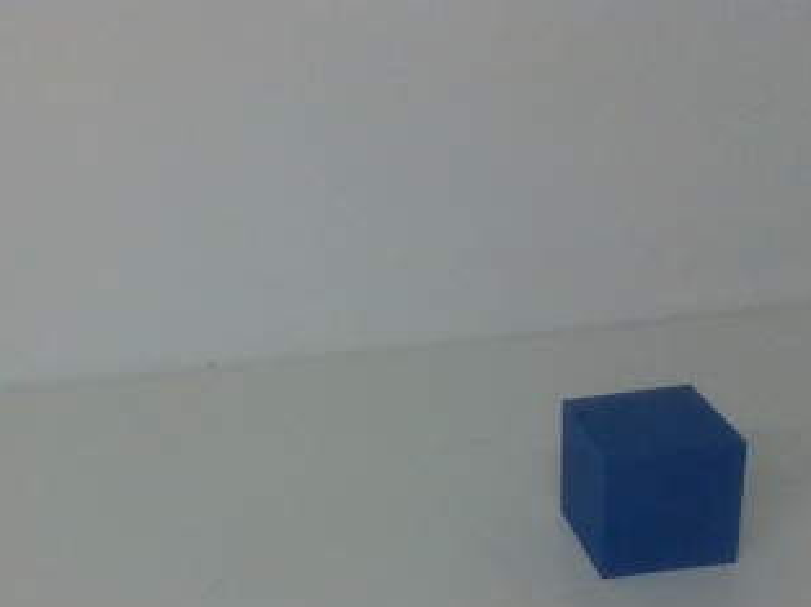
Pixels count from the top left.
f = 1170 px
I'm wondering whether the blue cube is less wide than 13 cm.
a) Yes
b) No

a

